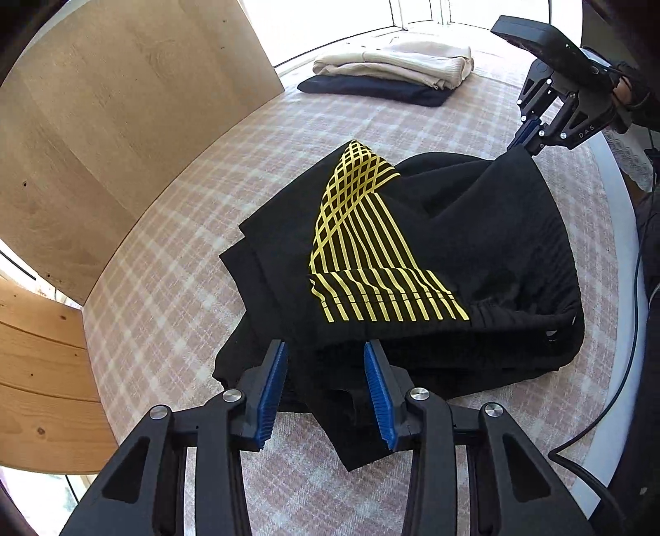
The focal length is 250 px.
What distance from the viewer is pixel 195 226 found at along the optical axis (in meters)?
0.26

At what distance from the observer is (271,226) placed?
0.21m

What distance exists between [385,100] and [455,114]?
107mm

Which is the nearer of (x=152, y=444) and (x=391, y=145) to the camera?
(x=152, y=444)

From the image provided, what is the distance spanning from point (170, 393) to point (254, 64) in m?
0.51

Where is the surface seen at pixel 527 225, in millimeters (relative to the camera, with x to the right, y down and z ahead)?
(151, -40, 146)

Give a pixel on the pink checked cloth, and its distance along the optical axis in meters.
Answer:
[173, 289], 0.228 meters

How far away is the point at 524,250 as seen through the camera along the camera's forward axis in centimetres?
14.2

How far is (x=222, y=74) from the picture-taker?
295 millimetres

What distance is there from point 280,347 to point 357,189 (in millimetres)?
131

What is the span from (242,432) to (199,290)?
18.4 centimetres

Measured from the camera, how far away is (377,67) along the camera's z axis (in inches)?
11.68

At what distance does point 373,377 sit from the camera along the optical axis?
0.10 metres

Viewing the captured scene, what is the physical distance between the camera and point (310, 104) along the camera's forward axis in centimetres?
34.7

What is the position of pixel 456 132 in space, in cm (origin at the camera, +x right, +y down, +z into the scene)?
(15.9, -18.0, 24.5)

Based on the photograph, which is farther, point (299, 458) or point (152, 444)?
point (299, 458)

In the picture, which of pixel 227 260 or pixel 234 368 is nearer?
pixel 234 368

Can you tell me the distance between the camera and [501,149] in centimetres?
22.0
